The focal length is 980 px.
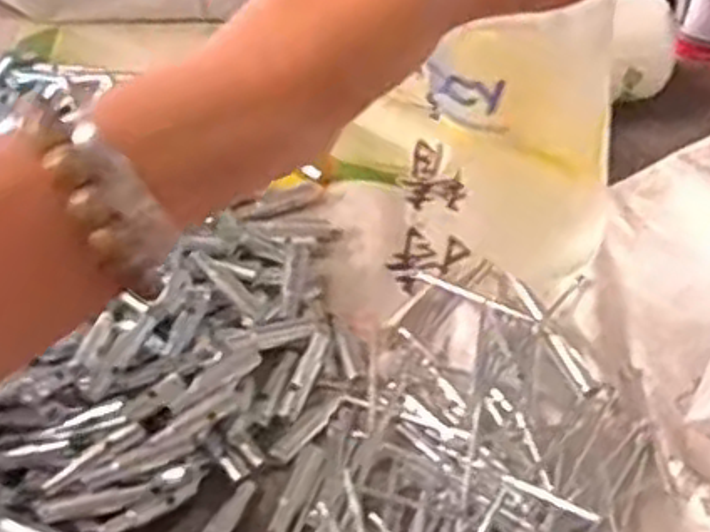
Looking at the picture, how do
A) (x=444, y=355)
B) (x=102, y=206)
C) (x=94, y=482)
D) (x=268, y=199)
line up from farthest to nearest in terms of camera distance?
(x=268, y=199), (x=444, y=355), (x=94, y=482), (x=102, y=206)

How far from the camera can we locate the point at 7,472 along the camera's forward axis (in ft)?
1.43

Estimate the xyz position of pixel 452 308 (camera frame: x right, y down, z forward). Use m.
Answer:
(0.054, 0.024, 0.545)

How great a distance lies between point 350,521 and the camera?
44.8 centimetres

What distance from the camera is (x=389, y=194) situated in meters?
0.61

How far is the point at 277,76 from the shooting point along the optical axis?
29.1cm

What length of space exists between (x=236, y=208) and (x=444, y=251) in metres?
0.13

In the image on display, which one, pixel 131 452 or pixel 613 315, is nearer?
pixel 131 452

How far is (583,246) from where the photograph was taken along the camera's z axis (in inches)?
17.90

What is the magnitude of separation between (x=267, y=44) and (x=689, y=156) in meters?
0.42

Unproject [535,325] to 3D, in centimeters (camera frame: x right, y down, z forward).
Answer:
(9.6, 3.3, 53.0)

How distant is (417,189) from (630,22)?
0.17 m

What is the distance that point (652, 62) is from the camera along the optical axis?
64.3 cm

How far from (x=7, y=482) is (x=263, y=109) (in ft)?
0.80

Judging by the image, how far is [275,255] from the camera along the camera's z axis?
1.871ft

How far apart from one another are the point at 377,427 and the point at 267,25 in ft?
0.81

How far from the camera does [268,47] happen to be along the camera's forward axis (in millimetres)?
290

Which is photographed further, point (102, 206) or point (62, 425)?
point (62, 425)

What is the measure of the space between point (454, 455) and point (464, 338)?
89mm

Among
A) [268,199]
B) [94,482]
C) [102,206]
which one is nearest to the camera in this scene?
[102,206]

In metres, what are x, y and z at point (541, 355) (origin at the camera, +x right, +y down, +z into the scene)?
(0.097, 0.048, 0.516)

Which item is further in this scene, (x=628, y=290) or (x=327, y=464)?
(x=628, y=290)

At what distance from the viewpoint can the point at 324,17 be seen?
29.5cm
